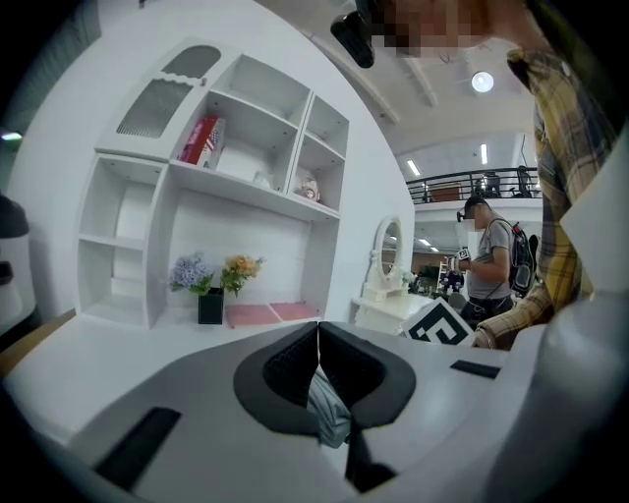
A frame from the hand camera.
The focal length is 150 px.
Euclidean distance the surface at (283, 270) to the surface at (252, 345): 0.728 metres
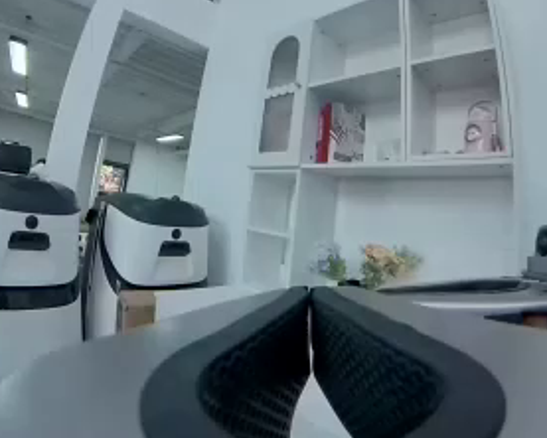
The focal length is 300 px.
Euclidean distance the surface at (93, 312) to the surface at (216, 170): 1.073 metres
